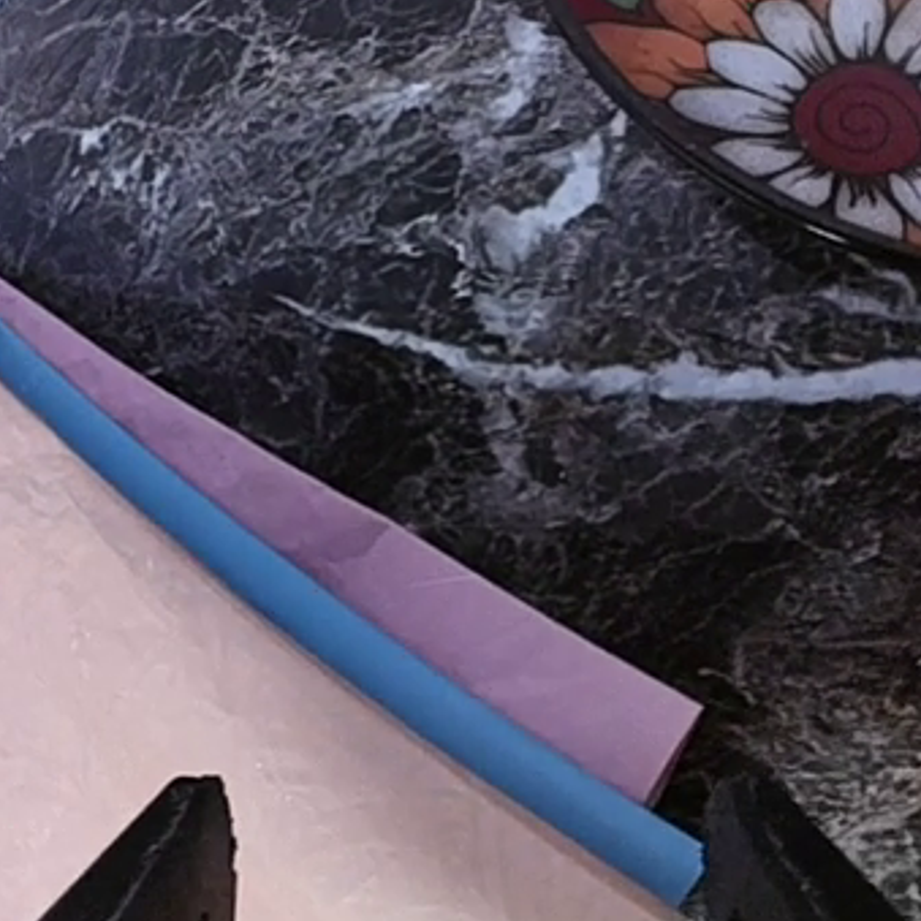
The purple sheet at x=620, y=724: how far in front of the fingers, along the direction the hand points? Measure in mm.
Answer:
Roughly 26 millimetres ahead of the tips.
How far in the gripper's pointing direction does the light blue sheet at x=615, y=827 lie beyond the fingertips? Measure in mm.
Answer:
Roughly 8 millimetres ahead of the tips.
The flower at x=876, y=80: nearer than 300 millimetres to the end effector's fingertips?
Answer:
Yes.
In the camera on the hand, the light blue sheet at x=615, y=827 is how much up or down from the gripper center line? Measure in mm.
Answer:
Looks like 13 millimetres down.
Must the jaws be moved left so they line up with the purple sheet at x=620, y=724?
Answer:
No.
How far to the left or right of where the gripper is pointing is the light blue sheet at x=615, y=827? Measure in mm.
Answer:
Approximately 18 millimetres to the right.
